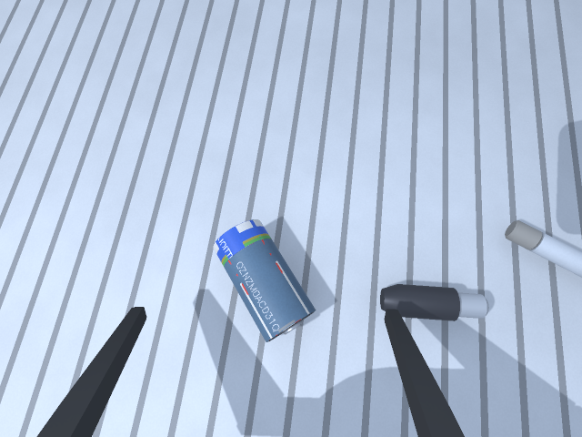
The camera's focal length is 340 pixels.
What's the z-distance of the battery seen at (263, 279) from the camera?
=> 14.6 cm, roughly.
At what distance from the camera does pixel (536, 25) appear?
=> Maybe 21.2 cm.
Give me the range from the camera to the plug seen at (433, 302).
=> The depth is 15.1 cm.
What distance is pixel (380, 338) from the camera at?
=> I'd estimate 16.1 cm.
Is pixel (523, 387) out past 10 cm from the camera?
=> yes
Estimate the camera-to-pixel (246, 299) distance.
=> It's about 14.9 cm away.
